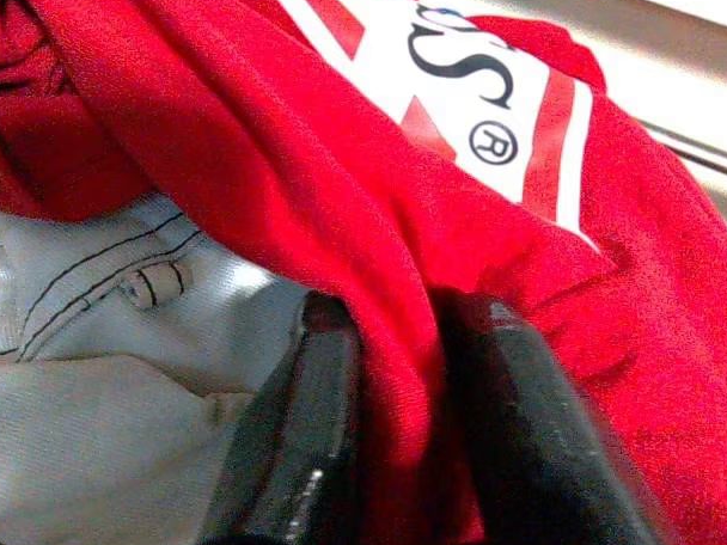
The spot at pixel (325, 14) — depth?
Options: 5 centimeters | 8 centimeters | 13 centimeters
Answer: 13 centimeters
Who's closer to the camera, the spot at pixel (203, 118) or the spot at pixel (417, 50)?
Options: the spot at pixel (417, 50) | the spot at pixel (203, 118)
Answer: the spot at pixel (203, 118)
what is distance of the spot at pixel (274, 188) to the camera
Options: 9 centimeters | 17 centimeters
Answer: 9 centimeters
